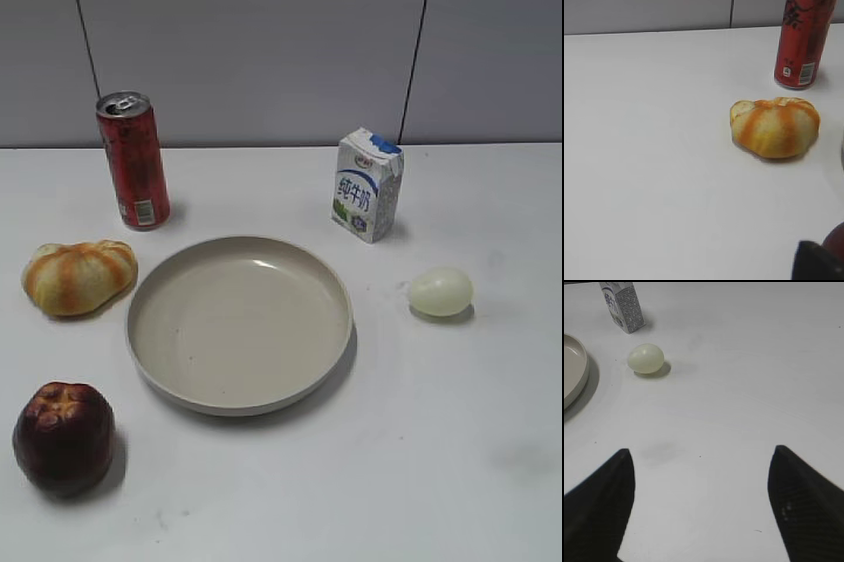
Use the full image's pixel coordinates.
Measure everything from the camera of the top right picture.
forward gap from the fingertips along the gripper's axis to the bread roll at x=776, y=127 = 33 cm.
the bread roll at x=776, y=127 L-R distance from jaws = 12 cm right.
